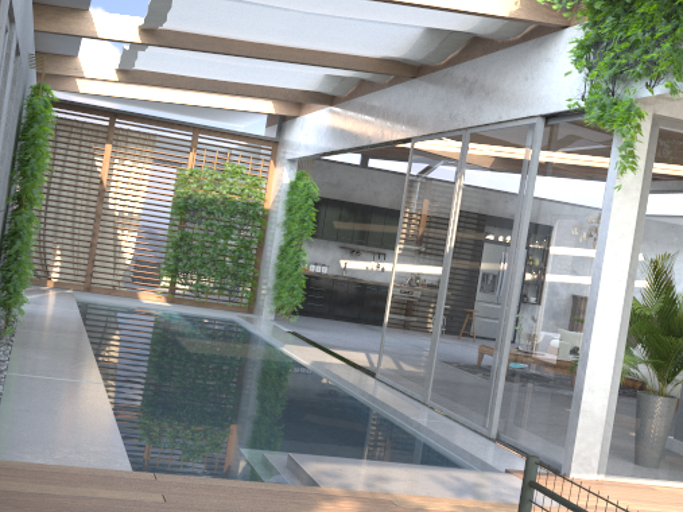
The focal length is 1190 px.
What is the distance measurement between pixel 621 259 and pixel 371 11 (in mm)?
3331

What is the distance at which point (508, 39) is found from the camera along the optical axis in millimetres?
10910

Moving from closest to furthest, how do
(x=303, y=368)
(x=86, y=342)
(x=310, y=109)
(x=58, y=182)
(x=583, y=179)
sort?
(x=583, y=179) → (x=86, y=342) → (x=303, y=368) → (x=310, y=109) → (x=58, y=182)

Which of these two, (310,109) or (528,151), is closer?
(528,151)

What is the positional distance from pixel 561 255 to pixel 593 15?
6.14 ft

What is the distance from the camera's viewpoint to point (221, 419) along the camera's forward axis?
934 cm

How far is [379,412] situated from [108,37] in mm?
5000

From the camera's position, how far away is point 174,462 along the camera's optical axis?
24.3 ft

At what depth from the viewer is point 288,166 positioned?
810 inches

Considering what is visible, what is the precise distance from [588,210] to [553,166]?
879mm

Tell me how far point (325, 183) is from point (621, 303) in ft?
50.2

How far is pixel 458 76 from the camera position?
1211 centimetres

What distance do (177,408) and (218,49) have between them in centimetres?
495

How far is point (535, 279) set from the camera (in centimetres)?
969

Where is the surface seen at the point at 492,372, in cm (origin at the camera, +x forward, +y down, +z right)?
(1007, 99, 128)

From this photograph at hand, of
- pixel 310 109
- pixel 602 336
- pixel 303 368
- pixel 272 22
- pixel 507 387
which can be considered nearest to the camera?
pixel 602 336

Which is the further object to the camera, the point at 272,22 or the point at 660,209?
the point at 272,22

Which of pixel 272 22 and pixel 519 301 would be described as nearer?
pixel 519 301

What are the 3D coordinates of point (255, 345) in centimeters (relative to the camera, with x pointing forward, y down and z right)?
(1599, 119, -113)

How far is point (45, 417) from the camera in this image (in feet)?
26.1

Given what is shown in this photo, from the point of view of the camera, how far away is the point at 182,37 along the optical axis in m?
13.0

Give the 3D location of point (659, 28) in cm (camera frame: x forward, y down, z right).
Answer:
(751, -145, 203)

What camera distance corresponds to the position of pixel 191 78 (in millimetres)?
17272
